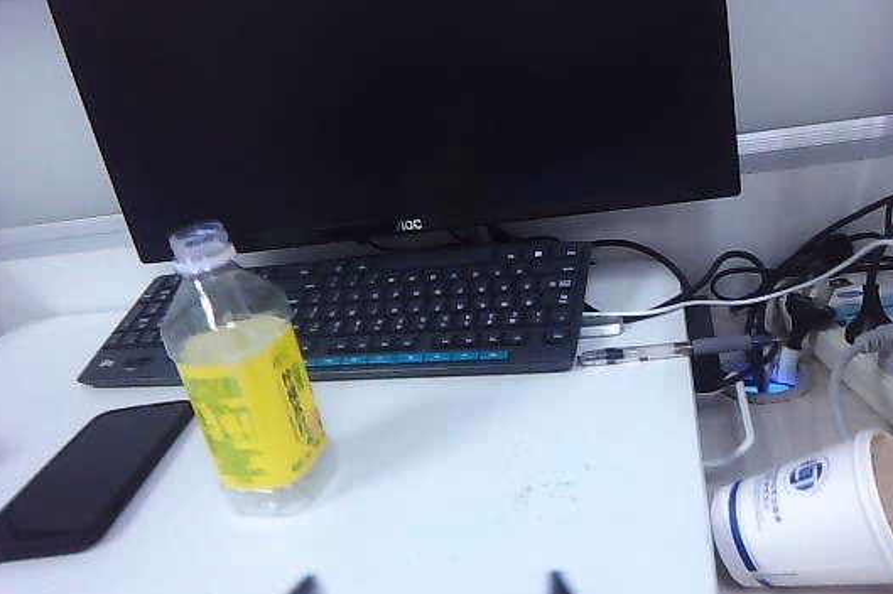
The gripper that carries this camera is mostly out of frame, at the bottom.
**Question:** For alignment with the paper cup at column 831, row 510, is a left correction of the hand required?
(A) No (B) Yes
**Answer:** A

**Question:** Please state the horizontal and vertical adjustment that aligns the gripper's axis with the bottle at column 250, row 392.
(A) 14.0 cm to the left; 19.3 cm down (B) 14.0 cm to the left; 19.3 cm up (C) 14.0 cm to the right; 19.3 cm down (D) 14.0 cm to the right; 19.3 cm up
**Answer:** A

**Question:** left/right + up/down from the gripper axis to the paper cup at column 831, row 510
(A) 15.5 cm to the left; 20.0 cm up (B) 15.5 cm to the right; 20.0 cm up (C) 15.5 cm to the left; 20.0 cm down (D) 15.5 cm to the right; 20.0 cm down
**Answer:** D

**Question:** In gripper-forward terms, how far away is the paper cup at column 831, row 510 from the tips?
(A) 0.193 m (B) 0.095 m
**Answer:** A

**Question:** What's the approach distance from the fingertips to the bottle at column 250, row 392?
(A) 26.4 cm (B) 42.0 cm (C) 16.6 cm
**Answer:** A

